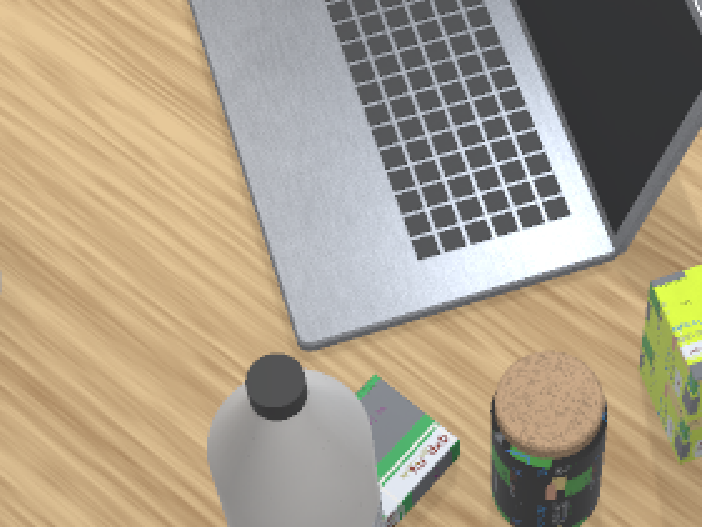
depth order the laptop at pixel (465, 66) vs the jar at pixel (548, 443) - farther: the laptop
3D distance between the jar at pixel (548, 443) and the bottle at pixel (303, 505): 18 cm
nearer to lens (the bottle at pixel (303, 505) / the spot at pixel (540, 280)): the bottle at pixel (303, 505)
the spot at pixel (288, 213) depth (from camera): 142 cm
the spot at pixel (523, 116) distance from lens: 144 cm
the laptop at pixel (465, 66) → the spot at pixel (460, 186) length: 10 cm
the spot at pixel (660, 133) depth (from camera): 130 cm
